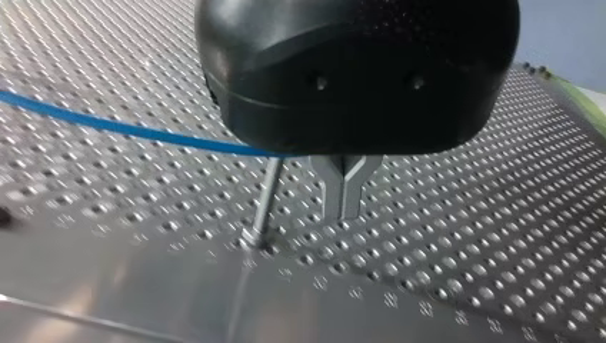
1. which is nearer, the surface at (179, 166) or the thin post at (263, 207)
the thin post at (263, 207)
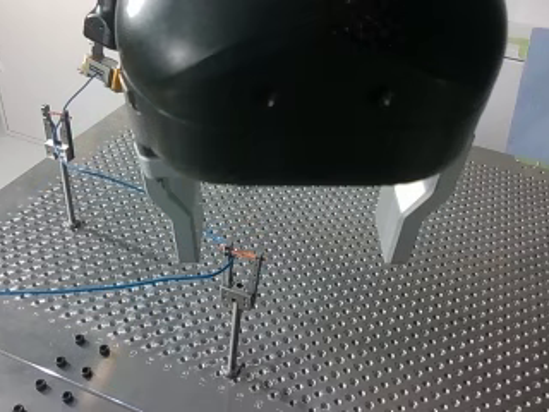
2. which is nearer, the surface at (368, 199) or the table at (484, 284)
the table at (484, 284)
